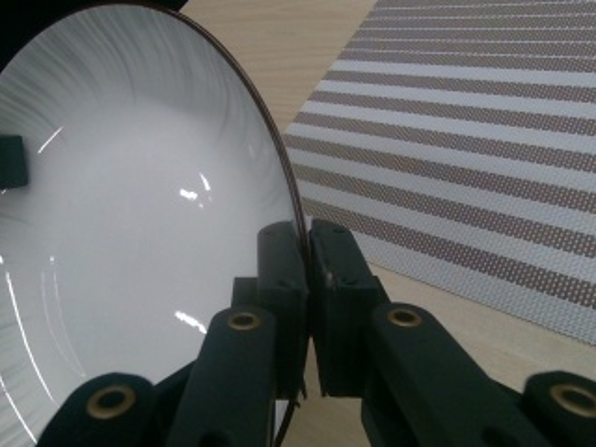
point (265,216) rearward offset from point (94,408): 3 inches.
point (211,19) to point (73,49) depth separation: 11 inches.
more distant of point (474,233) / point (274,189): Point (474,233).
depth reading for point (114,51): 6 inches.
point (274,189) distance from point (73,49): 4 inches.
